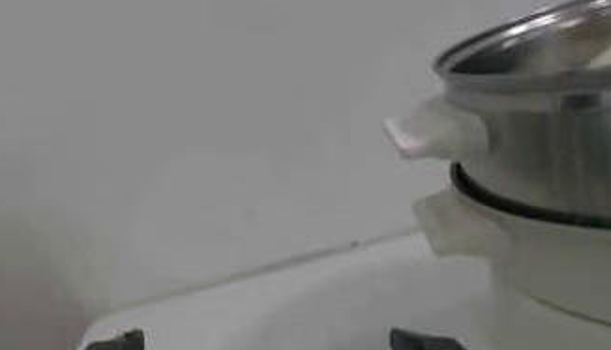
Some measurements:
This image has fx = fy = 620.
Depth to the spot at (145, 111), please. The camera is 26.6 in from the spot at (145, 111).
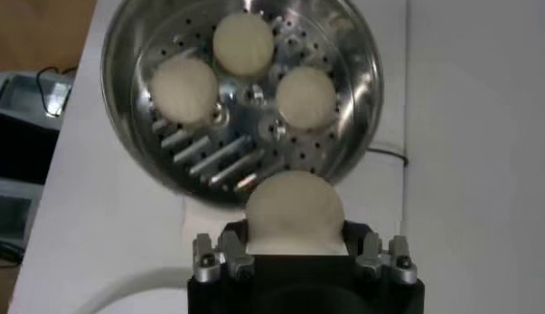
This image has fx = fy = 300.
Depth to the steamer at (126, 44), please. The camera is 13.2 in from the steamer at (126, 44).
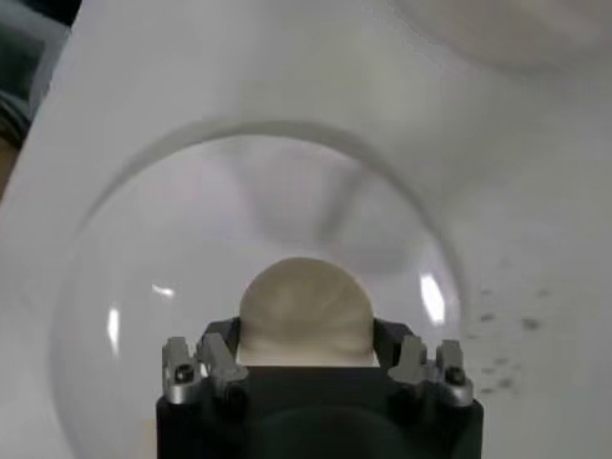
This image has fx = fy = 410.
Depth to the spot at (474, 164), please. The camera is 14.3 in from the spot at (474, 164).
